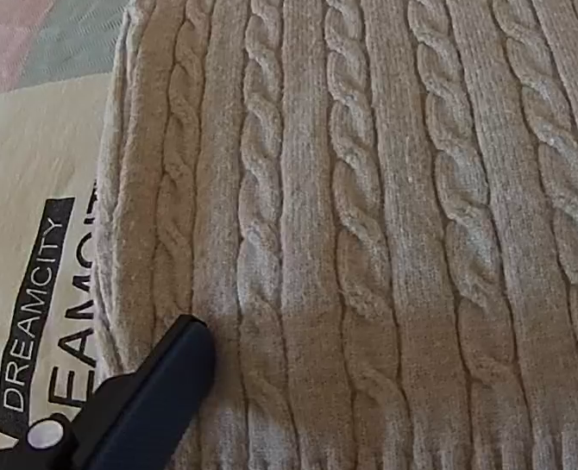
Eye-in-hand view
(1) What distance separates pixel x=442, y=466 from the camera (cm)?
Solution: 9.6 centimetres
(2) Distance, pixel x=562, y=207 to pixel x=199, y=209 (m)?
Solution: 0.087 metres
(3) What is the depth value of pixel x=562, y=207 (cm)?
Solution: 10.7 centimetres
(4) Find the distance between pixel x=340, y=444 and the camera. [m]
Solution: 0.103 metres
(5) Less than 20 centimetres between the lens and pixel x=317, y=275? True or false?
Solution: True
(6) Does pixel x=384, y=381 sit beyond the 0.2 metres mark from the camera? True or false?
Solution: False
